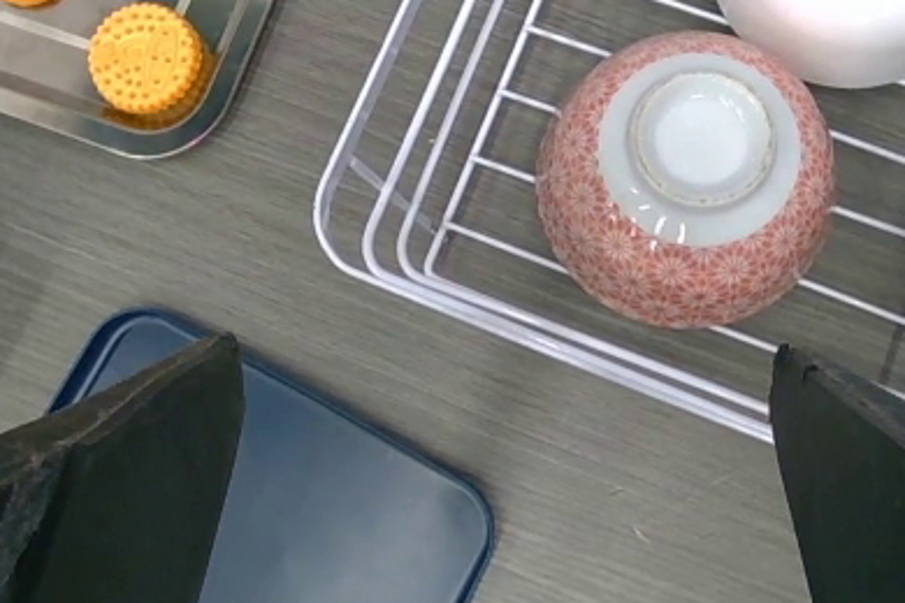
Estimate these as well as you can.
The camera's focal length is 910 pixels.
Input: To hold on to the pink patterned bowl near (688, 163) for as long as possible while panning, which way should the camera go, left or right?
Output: Right
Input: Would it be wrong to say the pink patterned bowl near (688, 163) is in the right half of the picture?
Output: No
